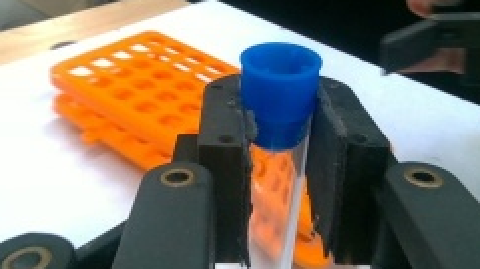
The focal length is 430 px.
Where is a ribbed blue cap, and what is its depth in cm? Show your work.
Pixel: (283, 86)
Edges: (241, 96), (315, 96)
Apparent size = 315 − 241 = 74 px
True size ≈ 1.7 cm
Distance = focal length × true size / apparent size = 430 × 1.7 / 74 = 9.9 cm
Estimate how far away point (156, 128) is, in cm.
28.7
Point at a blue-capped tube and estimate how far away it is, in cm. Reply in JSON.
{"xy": [277, 58], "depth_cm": 11.6}
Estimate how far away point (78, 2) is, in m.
1.92
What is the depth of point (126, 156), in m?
0.31
